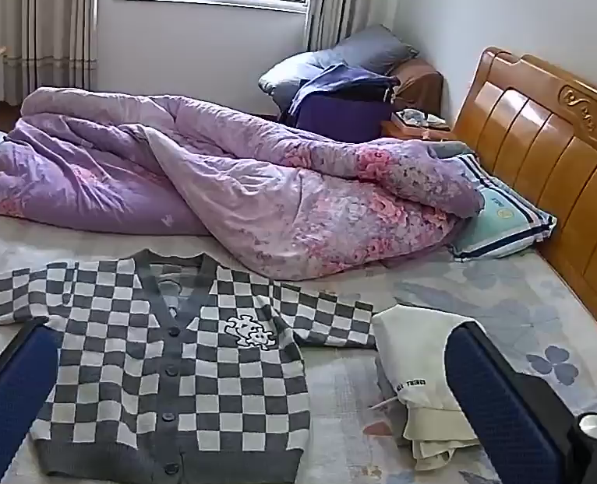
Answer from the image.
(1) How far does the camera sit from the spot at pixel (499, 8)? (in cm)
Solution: 200.0cm.
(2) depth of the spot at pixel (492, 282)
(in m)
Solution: 1.369m.
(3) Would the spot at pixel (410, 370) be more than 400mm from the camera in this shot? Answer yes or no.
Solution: Yes.
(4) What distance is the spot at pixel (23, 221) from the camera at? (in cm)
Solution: 124.9cm.
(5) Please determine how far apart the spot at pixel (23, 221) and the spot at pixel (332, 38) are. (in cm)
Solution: 271.3cm.
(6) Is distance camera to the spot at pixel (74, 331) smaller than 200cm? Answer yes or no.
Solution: Yes.
